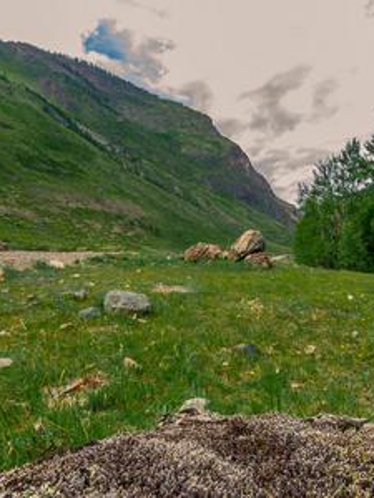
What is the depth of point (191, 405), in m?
3.15
